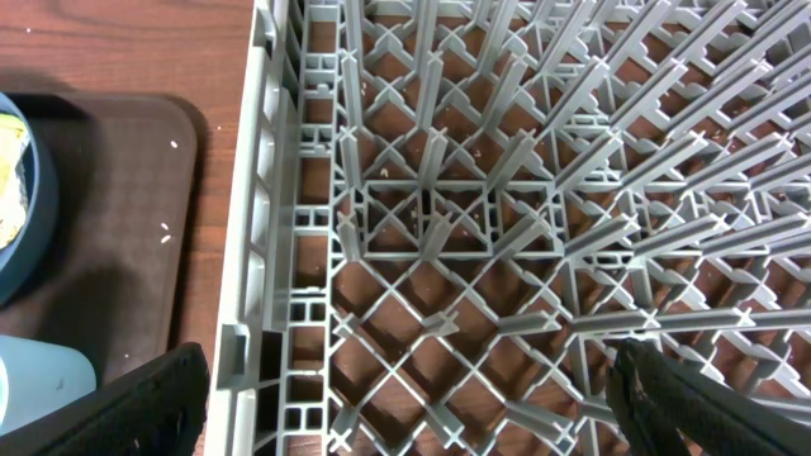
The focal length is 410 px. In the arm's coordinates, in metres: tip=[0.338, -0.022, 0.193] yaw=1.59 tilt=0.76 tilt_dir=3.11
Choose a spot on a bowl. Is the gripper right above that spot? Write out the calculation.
Bowl: pixel (20, 255)
Spot straight below the gripper: (388, 371)
Offset right in the picture: about -0.230 m
Offset up in the picture: about 0.065 m
Picture right, in the arm's axes = (cos(yaw), sin(yaw)) = (cos(1.59), sin(1.59)) = (-0.019, 1.000)
Picture up, in the arm's axes = (-sin(yaw), cos(yaw)) = (-1.000, -0.019)
Move = offset right * picture right + offset up * picture up = -0.230 * (-0.019, 1.000) + 0.065 * (-1.000, -0.019) = (-0.061, -0.231) m
New position = tip + move = (0.338, -0.022) + (-0.061, -0.231) = (0.277, -0.253) m
Length of the move = sqrt((-0.061)^2 + (-0.231)^2) = 0.239 m
Lined up (within 0.02 m)? 0.239 >= 0.02, so no
